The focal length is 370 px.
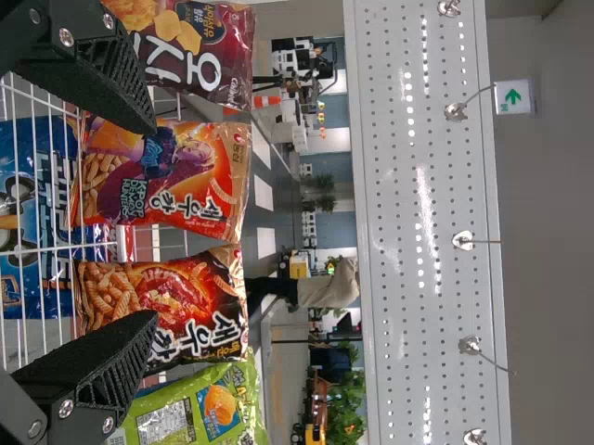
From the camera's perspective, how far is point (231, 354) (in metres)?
0.493

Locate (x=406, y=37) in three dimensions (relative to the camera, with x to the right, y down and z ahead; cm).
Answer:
(14.3, -25.1, 49.7)

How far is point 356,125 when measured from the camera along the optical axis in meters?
0.502

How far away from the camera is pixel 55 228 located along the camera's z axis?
18.68 inches

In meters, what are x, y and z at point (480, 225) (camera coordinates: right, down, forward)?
(0.242, 0.007, 0.492)

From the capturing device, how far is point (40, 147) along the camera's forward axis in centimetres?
46.6

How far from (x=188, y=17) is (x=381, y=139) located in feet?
0.985

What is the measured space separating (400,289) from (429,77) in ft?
0.962

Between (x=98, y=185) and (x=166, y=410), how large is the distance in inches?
11.51

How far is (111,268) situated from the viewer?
44.5 centimetres

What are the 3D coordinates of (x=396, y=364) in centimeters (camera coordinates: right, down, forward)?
(13.1, 19.8, 49.8)

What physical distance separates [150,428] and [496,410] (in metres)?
0.451

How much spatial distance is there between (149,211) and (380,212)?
0.987 feet

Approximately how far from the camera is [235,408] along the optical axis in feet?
1.654

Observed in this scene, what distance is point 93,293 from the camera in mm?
428

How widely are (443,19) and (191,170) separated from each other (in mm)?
395

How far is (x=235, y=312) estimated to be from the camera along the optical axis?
1.655 feet

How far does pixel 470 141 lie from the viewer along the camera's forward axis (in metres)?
0.493
